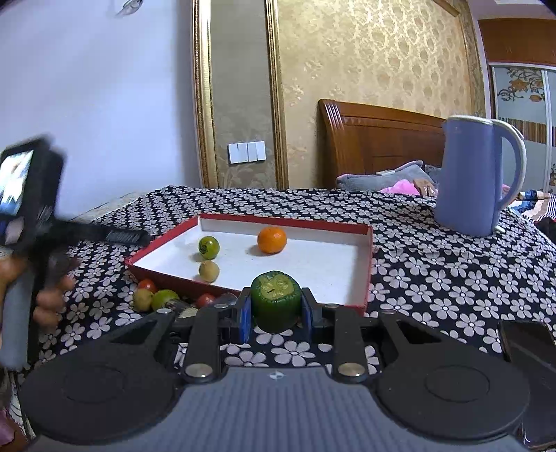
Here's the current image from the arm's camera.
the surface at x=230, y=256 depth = 15.4 inches.
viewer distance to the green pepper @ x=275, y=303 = 4.7 inches.
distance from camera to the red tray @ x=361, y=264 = 13.2 inches.
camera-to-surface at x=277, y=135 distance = 46.1 inches.
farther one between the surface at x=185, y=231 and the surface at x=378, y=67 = The surface at x=378, y=67.
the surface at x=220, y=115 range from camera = 41.4 inches.
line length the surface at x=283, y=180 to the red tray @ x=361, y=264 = 38.0 inches.
